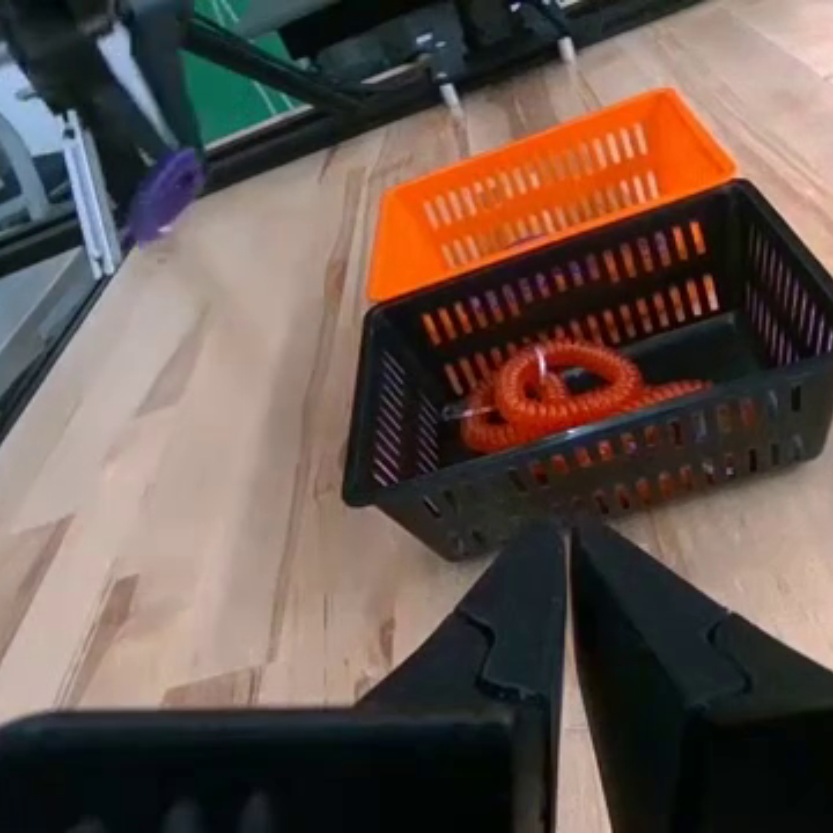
[request] To grab the black bin located at (693, 285), do I steer left or right?
[reply] Right.
[request] In a straight line, how far is the orange bin located at (632, 158) from the fingertips?
[reply] 0.310 meters.
[request] Forward distance along the approach axis, fingertips to the black bin located at (693, 285)?
[reply] 0.200 meters.
